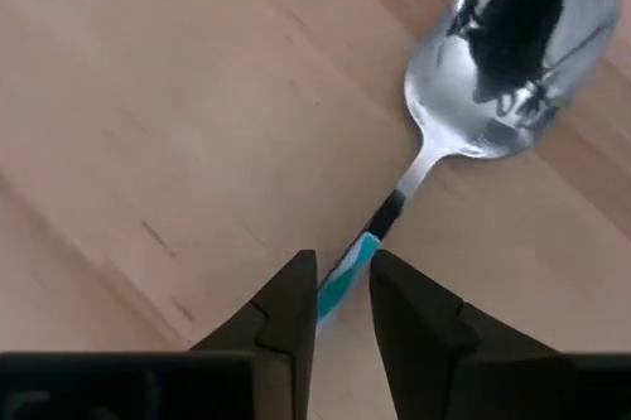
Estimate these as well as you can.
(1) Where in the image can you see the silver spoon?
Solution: x=514, y=54
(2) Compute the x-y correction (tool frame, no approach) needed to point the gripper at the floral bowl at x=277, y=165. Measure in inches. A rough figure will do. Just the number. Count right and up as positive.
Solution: Not visible.
